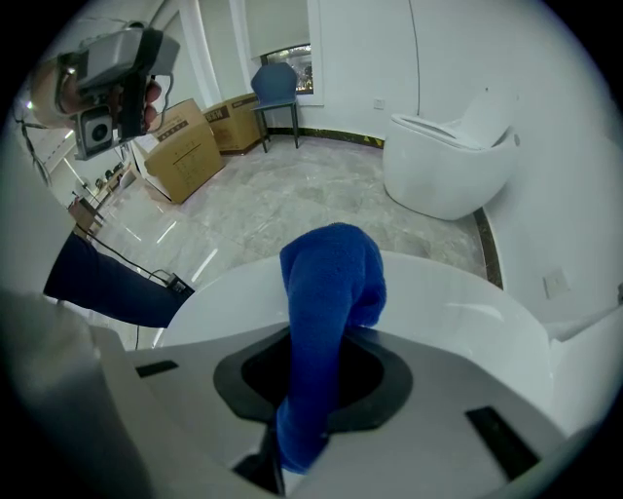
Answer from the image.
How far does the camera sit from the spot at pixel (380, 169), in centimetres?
99.4cm

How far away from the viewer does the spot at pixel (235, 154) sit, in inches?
52.0in

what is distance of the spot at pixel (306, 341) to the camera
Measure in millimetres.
73mm

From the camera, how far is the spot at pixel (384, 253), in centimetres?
11.9cm

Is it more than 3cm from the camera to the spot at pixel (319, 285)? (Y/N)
Y

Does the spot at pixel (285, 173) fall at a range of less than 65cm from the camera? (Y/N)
N

